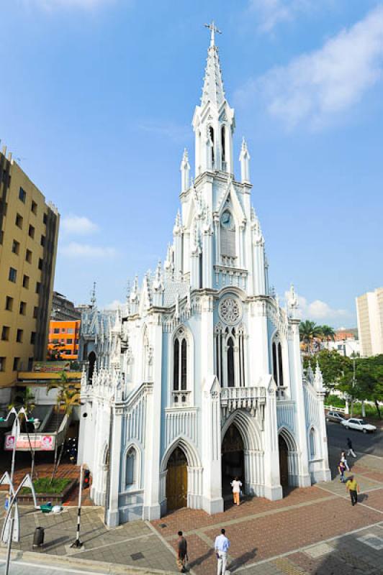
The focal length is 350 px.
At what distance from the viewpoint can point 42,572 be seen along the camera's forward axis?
13008 millimetres

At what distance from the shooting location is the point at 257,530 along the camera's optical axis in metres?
16.6

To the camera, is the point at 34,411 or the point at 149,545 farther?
the point at 34,411

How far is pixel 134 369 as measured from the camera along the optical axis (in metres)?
22.5

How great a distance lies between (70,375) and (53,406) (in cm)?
309

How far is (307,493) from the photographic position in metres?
21.6

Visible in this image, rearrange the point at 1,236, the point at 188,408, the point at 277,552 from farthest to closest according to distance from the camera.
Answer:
the point at 1,236 > the point at 188,408 > the point at 277,552

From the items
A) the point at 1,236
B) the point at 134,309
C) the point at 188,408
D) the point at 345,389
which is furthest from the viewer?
the point at 345,389

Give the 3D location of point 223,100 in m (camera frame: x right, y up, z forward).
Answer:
(2.46, 14.35, 26.94)

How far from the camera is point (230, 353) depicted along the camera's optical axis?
75.3 ft

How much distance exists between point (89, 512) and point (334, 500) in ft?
45.4

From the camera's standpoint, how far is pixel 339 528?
16734 millimetres

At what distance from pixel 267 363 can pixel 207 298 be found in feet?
18.9

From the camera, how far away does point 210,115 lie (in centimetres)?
2666

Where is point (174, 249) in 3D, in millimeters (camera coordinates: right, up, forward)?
(-1253, 2799, 25969)

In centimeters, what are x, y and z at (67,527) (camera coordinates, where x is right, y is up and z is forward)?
(-598, -1157, 1689)

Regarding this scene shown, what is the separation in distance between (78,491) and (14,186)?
27.9 m

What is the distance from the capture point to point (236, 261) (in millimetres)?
24406

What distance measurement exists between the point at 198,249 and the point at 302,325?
60.5m

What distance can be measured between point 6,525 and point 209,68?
31.7 m

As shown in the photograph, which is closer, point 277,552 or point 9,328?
point 277,552

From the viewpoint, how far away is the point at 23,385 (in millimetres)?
33125

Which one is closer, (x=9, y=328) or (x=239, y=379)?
(x=239, y=379)
